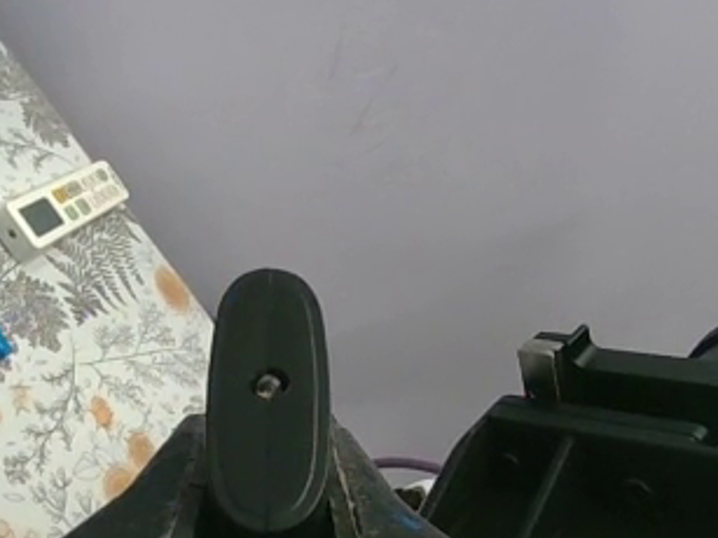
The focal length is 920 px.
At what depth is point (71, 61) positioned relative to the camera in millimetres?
737

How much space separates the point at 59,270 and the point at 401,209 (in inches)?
11.21

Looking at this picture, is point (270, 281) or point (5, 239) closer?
point (270, 281)

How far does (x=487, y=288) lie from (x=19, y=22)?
0.438 m

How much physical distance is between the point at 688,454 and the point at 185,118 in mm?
621

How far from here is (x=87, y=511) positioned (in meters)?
0.507

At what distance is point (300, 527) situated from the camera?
0.308 ft

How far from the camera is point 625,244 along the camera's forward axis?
2.467 feet

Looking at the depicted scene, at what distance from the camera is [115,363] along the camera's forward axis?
605mm

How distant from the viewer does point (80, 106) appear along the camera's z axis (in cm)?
74.8

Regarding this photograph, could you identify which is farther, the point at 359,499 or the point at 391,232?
the point at 391,232

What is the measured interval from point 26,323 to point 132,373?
0.307 ft

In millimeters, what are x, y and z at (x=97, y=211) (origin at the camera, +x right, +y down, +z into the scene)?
(-187, -41, 645)

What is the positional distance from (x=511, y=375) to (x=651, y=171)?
204 mm

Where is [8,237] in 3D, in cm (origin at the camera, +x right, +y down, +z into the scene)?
(-22.1, -2.0, 56.3)

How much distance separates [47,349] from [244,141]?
0.884 ft

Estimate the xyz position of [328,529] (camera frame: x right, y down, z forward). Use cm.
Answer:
(-0.3, 2.8, 9.6)

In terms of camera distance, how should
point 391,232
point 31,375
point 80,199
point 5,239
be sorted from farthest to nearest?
point 391,232 → point 80,199 → point 5,239 → point 31,375

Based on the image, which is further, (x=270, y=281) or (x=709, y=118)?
(x=709, y=118)

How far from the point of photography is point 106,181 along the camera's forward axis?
2.218 feet

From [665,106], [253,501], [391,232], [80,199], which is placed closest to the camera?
[253,501]

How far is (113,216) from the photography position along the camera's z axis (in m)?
0.701

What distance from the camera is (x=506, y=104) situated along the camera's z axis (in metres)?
0.718
